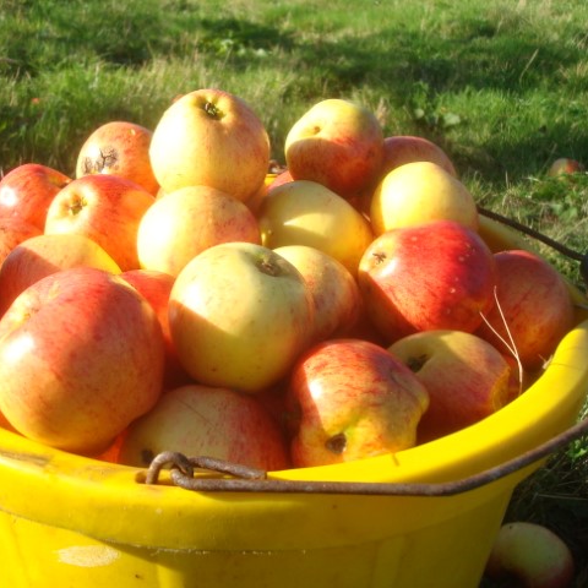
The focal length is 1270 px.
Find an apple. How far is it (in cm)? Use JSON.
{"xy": [76, 360], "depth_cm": 54.9}
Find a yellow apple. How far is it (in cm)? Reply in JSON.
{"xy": [191, 227], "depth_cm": 66.4}
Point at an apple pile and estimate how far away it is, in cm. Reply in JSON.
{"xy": [219, 295], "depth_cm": 58.9}
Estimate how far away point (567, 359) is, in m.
0.600
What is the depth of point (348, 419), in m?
0.562
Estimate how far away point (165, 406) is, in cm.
57.9
